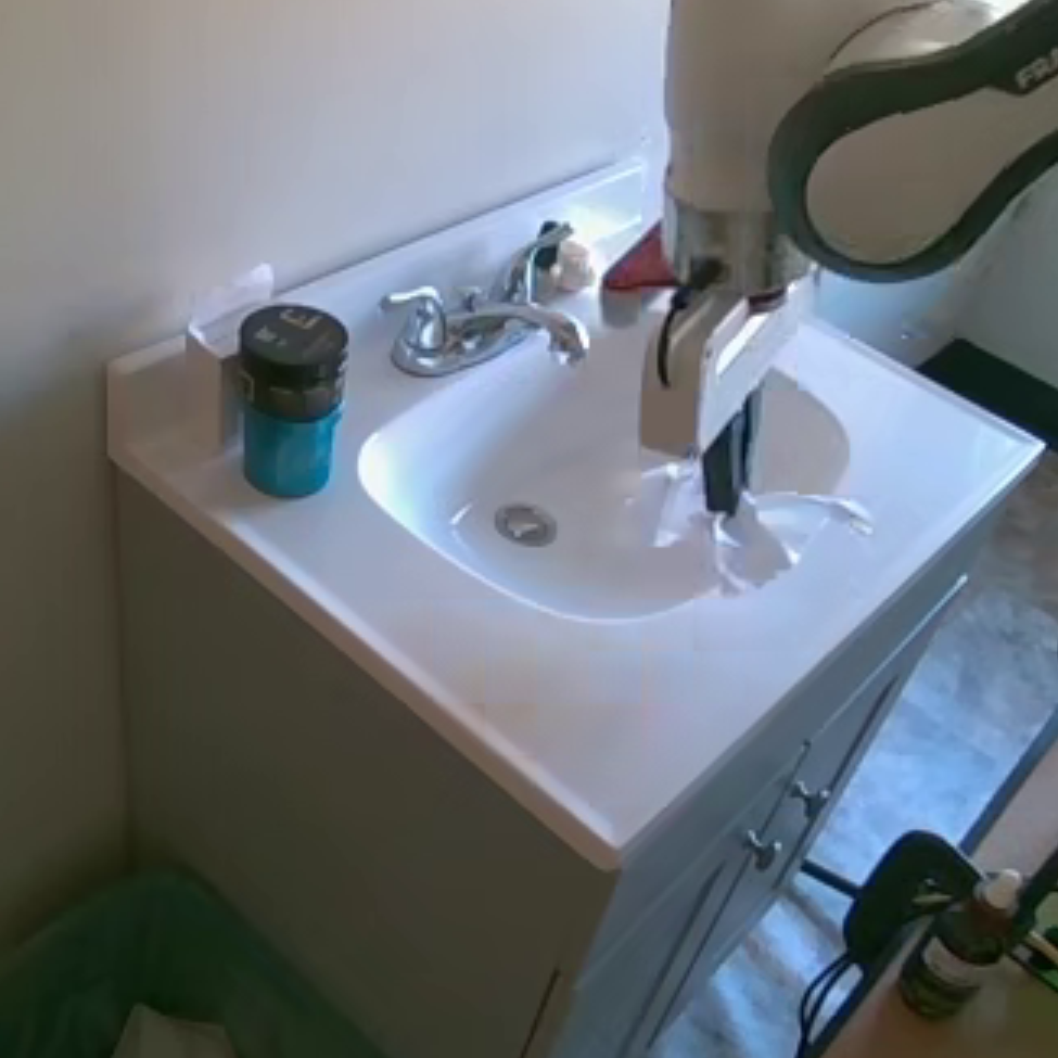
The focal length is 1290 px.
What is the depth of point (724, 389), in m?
0.730
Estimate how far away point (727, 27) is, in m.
0.627
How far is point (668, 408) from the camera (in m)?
0.704
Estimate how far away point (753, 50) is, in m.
0.628
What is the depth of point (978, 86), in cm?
52.7
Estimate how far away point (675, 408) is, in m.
0.701
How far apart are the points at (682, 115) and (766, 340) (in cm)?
15.8
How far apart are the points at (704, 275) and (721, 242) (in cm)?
1.9
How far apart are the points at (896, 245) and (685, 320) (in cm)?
14.2
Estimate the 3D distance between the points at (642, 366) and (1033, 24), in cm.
25.1
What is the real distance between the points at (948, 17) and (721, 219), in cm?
14.0
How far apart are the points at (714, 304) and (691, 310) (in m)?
0.021
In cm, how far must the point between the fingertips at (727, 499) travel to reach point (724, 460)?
4.6
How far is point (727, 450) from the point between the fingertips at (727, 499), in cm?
5.5
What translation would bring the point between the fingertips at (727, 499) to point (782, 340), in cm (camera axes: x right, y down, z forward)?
2.2, -9.6, -5.4
